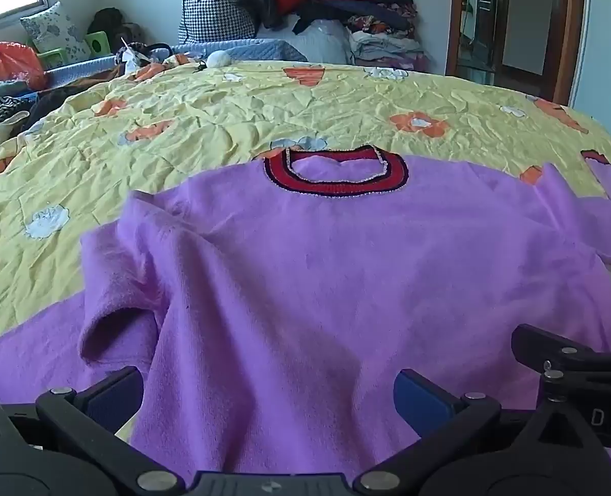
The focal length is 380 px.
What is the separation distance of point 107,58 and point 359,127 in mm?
1154

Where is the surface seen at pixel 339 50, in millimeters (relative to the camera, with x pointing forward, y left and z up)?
(1973, -213, 1135)

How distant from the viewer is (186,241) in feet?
1.02

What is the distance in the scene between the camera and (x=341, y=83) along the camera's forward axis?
2.477ft

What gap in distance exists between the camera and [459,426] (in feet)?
0.25

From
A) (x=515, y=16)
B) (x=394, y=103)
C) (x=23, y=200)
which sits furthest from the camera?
(x=515, y=16)

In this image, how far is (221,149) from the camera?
517mm

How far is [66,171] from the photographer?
494 millimetres

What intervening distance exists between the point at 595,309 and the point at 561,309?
4.3 cm

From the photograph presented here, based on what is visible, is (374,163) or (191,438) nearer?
(191,438)

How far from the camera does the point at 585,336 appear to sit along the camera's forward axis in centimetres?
26.2

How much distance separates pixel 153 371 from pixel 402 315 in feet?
0.62

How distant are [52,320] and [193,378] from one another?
16.7 centimetres

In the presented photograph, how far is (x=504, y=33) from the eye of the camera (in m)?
3.18

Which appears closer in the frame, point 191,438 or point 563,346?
point 563,346

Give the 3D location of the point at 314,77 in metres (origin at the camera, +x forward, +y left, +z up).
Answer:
(0.790, -0.026, 0.381)

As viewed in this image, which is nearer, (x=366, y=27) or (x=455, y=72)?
(x=366, y=27)

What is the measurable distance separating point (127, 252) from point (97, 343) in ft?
0.35

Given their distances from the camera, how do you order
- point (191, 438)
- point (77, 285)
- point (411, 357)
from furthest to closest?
point (77, 285), point (411, 357), point (191, 438)

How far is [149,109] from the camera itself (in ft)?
2.15

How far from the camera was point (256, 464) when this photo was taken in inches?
7.77

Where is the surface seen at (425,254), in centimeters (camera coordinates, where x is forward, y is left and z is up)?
(33.8, -11.1, -0.5)

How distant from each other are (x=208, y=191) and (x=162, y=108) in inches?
14.50
